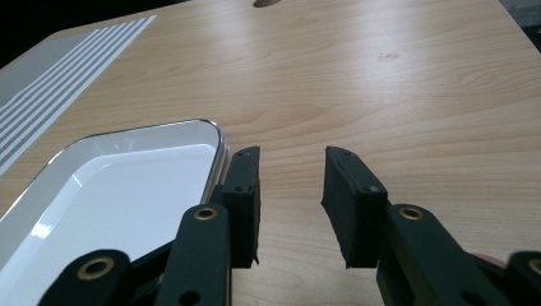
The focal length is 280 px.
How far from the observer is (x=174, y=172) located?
0.666 feet

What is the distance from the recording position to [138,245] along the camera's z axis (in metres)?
0.171

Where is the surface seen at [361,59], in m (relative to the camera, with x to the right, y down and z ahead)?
(0.082, -0.084, 0.246)

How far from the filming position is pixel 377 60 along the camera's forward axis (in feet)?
0.785

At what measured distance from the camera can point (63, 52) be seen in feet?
1.676

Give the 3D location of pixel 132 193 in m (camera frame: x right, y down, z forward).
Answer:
(-0.101, 0.029, 0.202)

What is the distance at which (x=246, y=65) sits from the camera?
0.960 ft

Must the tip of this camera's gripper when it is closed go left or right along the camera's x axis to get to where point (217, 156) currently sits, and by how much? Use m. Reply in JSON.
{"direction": "left", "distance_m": 0.040}

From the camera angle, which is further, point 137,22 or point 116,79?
point 137,22

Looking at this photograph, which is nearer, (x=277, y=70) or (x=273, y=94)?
(x=273, y=94)

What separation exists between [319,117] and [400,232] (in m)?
0.154

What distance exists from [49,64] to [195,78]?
368 mm

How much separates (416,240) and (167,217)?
15.5 centimetres

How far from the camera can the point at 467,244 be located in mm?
129

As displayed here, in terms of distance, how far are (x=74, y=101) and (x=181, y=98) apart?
175 millimetres

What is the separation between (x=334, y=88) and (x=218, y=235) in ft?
0.632

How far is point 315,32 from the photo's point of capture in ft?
0.989

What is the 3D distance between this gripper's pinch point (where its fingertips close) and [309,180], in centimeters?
6.6

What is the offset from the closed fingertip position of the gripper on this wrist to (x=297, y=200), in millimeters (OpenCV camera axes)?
(8, 20, 56)

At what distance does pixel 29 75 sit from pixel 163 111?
1.230ft

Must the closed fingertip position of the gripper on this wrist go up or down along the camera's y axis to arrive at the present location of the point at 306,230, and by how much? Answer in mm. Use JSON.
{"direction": "down", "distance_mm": 34}

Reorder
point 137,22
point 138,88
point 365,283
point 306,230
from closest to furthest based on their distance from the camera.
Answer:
point 365,283 → point 306,230 → point 138,88 → point 137,22

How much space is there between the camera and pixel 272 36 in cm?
32.3

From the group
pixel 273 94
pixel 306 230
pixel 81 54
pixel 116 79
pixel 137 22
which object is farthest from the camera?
pixel 137 22

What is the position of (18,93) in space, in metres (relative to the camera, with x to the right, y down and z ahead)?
(-0.393, -0.094, 0.430)

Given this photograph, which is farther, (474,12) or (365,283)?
(474,12)

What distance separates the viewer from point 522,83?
18.1 centimetres
